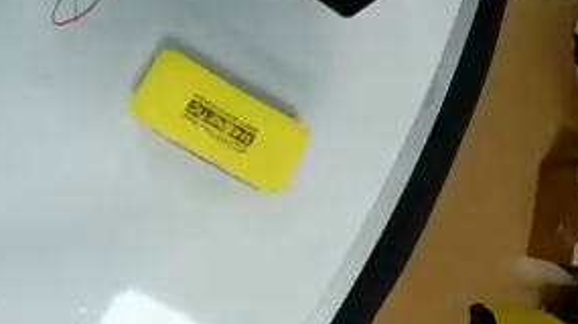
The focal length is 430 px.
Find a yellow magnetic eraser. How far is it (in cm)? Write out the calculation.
Location: (187, 104)
Edge pixels: (145, 78), (297, 167)
Size in pixels = sqrt((297 - 145)**2 + (167 - 78)**2) = 176 px
Physical size ~ 11.1 cm
Distance = focal length * physical size / size in pixels = 430 * 11.1 / 176 = 27.1 cm
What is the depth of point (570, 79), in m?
1.331
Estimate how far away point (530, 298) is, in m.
1.223
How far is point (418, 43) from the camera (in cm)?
32.2
